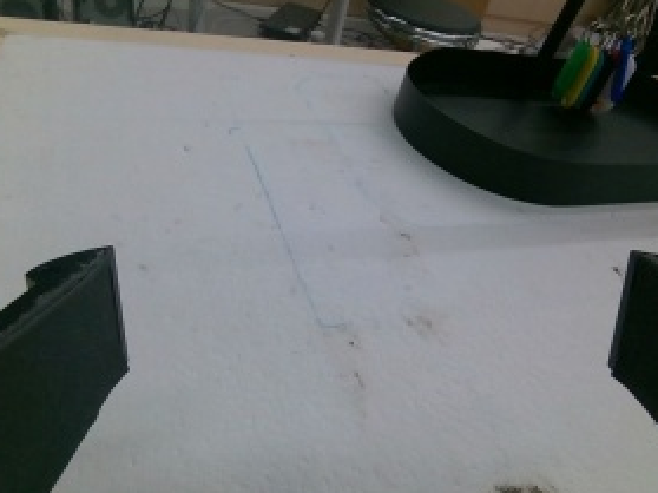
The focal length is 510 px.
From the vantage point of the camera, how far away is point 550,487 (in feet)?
0.540

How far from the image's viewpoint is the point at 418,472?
0.158 meters

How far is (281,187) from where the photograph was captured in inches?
10.10

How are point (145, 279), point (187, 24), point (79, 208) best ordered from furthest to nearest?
point (187, 24)
point (79, 208)
point (145, 279)

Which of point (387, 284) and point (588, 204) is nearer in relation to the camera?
point (387, 284)

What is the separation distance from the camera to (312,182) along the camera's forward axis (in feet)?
0.875

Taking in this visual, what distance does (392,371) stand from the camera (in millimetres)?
185

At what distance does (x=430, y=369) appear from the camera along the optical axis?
0.190 m

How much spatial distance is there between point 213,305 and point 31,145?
0.419 ft

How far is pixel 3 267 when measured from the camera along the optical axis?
178 mm

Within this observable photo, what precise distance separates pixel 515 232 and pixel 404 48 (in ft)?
3.765

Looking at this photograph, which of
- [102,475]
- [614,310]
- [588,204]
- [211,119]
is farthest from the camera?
[588,204]

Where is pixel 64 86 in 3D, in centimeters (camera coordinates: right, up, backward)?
(-14.9, 9.1, -28.3)

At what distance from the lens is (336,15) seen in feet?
6.362

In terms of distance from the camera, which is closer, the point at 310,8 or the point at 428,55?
the point at 428,55

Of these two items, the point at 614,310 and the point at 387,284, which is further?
the point at 614,310

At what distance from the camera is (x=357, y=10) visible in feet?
7.964

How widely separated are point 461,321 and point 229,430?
0.106 m

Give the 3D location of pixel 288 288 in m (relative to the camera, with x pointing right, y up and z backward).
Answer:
(-0.016, -0.017, -0.204)

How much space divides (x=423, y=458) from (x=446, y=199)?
159 mm

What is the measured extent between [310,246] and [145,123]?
122 mm

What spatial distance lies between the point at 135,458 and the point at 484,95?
1.214 feet

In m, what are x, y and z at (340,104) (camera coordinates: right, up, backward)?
(0.008, 0.096, -0.345)
